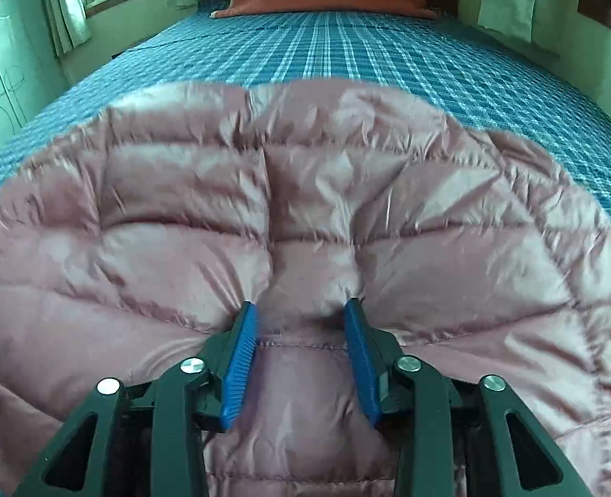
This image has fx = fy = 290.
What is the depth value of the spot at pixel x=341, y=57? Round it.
45 cm.

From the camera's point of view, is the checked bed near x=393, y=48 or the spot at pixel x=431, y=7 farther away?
The more distant is the spot at pixel x=431, y=7.

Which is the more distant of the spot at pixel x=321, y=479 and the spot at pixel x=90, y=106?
The spot at pixel x=90, y=106 is further.

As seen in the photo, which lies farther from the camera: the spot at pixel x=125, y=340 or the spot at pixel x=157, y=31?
It's the spot at pixel x=157, y=31.

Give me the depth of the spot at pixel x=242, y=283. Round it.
13 cm or so.

